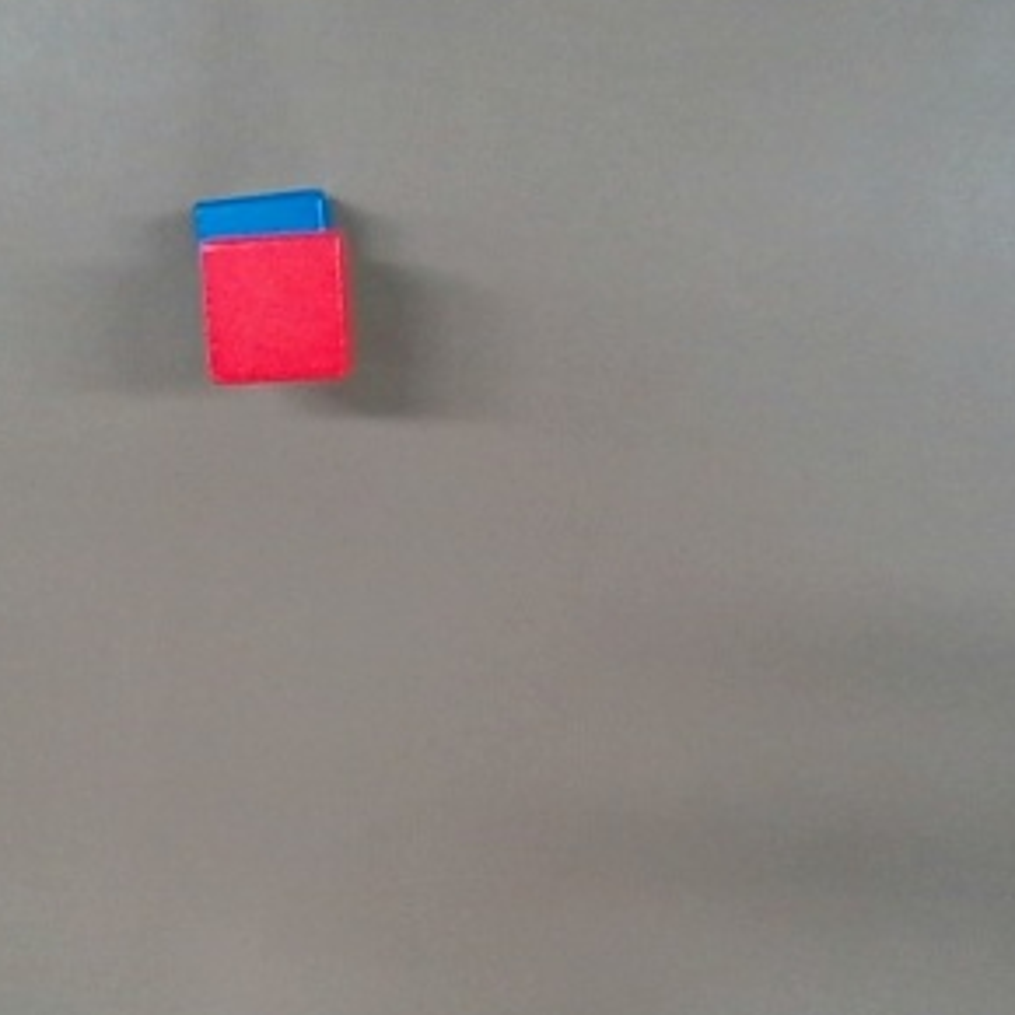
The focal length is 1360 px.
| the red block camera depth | 473 millimetres |
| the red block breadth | 50 millimetres |
